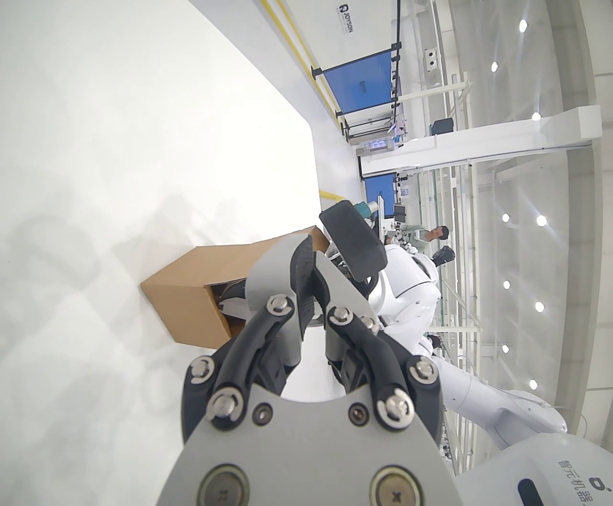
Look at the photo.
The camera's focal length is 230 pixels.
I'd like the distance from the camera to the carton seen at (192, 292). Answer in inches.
7.6
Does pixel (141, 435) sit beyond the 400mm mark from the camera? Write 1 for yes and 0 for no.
0
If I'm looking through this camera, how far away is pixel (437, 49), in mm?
4332
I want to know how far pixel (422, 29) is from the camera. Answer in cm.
430.1
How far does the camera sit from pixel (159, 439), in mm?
220
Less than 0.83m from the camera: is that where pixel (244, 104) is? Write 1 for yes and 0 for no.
1
